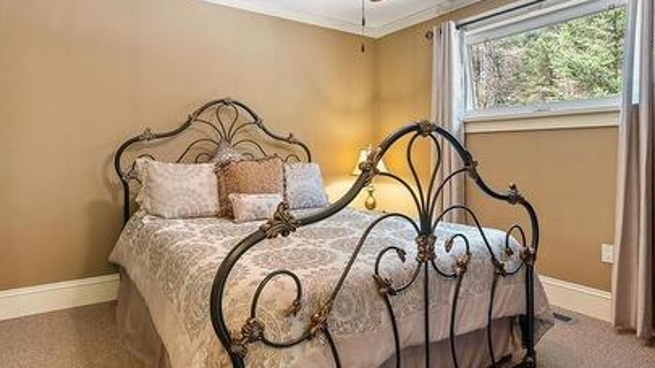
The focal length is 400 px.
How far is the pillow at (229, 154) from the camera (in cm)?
331.8
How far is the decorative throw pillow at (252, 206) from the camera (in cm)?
257.6
